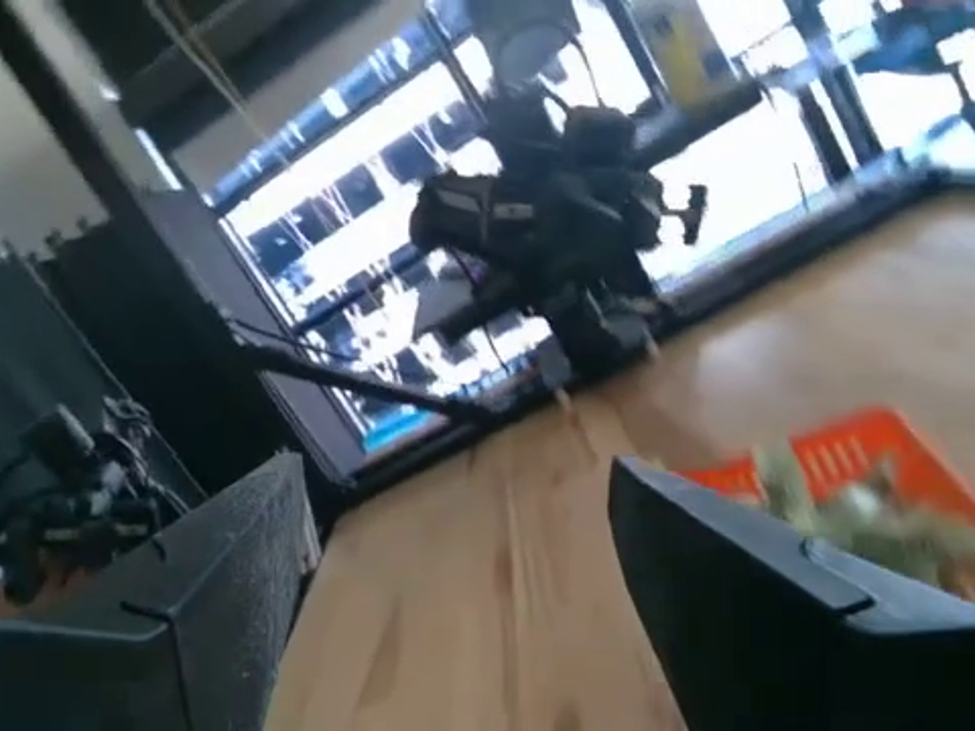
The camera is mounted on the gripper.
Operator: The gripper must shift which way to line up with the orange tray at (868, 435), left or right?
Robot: Right, no doubt.
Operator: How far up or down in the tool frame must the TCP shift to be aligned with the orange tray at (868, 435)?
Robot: Move the gripper 9.3cm down.
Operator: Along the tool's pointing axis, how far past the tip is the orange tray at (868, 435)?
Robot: About 20.3cm.
